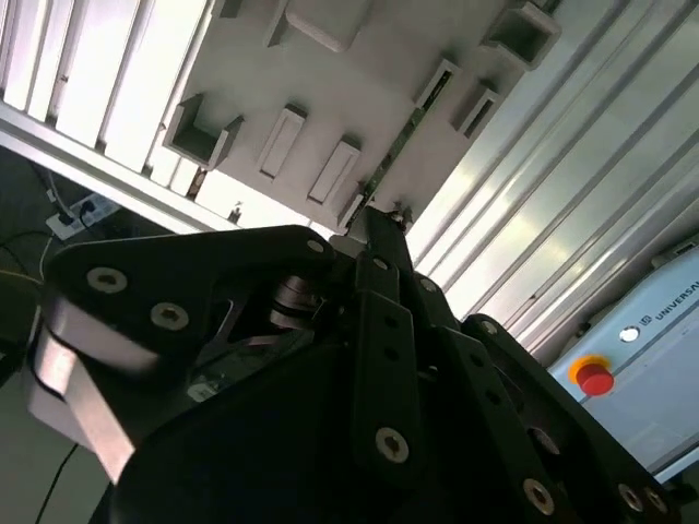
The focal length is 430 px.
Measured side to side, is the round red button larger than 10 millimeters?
yes
